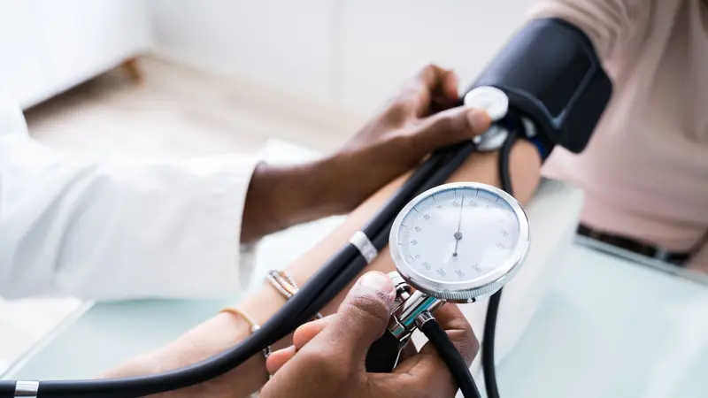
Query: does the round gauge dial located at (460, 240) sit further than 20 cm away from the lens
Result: yes
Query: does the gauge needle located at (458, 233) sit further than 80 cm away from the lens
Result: no
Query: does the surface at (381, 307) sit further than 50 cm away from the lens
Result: no
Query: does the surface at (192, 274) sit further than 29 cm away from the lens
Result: yes
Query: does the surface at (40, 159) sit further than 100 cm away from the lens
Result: no
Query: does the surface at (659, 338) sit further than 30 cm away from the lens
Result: yes
